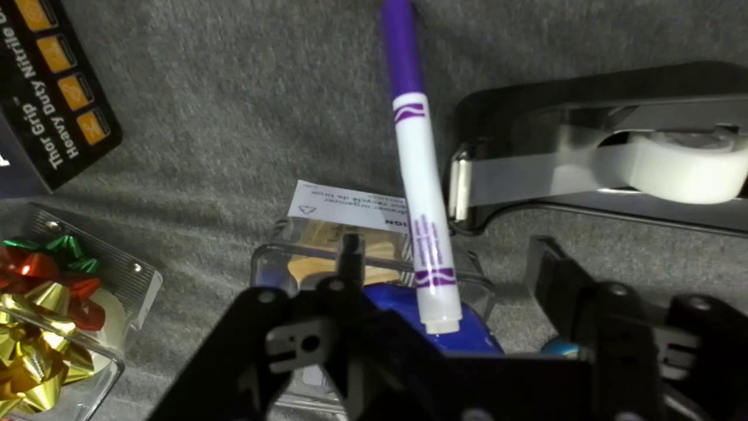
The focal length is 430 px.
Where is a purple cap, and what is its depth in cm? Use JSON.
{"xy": [398, 22], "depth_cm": 18.9}
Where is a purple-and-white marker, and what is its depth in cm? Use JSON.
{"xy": [440, 310], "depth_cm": 16.8}
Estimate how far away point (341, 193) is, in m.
0.24
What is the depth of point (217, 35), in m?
0.21
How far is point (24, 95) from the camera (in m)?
0.18
